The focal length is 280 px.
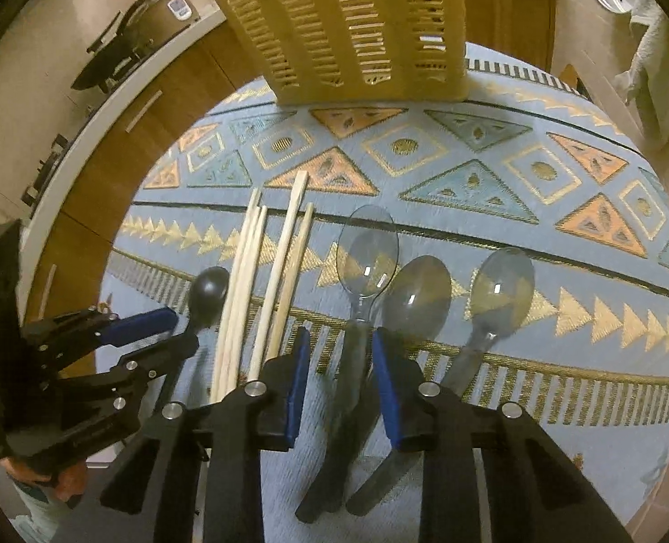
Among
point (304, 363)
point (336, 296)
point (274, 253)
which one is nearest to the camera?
point (304, 363)

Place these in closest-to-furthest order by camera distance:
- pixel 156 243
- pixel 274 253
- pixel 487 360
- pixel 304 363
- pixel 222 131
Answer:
pixel 304 363
pixel 487 360
pixel 274 253
pixel 156 243
pixel 222 131

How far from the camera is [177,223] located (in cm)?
22.2

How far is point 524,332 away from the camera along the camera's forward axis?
0.115 meters

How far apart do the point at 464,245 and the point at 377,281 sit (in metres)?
0.053

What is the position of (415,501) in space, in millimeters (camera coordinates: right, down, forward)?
(40, 119, 101)

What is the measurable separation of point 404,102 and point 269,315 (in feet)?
0.640

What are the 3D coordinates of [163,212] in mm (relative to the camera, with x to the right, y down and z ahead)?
(-174, -59, 238)

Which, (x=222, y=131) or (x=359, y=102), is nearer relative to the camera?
(x=359, y=102)

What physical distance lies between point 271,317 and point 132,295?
0.543ft

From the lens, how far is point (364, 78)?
0.607 feet

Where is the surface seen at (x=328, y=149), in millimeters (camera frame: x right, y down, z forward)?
(-5, -92, 196)

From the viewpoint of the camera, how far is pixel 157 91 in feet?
1.567

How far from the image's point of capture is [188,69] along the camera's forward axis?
0.530 meters

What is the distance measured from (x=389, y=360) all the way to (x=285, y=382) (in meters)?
0.040

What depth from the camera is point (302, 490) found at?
119mm

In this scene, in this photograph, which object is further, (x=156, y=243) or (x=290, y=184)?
(x=156, y=243)

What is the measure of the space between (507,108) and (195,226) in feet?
0.916

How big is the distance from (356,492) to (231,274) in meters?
0.155

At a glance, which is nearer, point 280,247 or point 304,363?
point 304,363

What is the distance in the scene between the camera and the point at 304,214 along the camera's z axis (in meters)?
0.179

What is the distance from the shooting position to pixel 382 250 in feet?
0.508

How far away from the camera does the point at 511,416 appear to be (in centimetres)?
6.2
